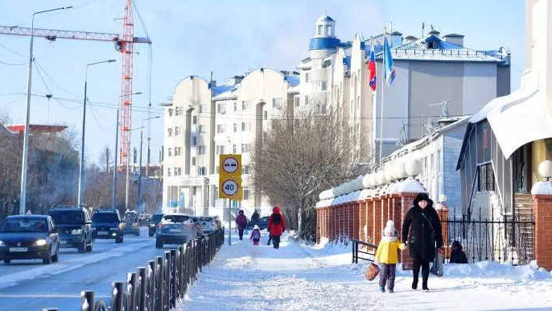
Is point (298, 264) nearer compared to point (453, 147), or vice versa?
point (298, 264)

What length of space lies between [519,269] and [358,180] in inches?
814

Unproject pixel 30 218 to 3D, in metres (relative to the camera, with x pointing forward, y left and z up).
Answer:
(33.28, 7.70, -1.99)

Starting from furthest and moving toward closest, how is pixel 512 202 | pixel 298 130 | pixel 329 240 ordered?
pixel 298 130 → pixel 329 240 → pixel 512 202

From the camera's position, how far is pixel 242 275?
25.3m

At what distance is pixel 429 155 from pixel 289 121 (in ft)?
34.3

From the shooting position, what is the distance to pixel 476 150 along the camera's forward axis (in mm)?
43810

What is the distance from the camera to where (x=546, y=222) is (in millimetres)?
22842

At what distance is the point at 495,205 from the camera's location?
1523 inches

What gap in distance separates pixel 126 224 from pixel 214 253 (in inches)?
1686

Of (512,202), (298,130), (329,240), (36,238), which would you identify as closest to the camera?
(36,238)

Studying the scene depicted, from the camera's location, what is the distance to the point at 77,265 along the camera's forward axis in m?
30.9

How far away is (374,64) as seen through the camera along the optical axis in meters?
62.5

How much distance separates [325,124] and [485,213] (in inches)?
946

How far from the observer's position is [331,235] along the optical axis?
52388 millimetres

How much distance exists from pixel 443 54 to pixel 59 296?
5890cm

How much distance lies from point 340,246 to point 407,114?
33.2 m

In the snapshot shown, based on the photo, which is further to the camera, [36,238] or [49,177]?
[49,177]

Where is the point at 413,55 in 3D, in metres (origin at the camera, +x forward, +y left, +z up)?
(74.44, -9.70, 7.03)

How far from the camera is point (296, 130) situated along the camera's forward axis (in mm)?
63868

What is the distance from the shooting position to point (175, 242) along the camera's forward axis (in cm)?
4735

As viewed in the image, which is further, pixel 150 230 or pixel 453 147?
pixel 150 230

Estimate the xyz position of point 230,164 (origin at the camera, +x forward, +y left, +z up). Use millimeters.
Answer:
(35059, 1509, -307)
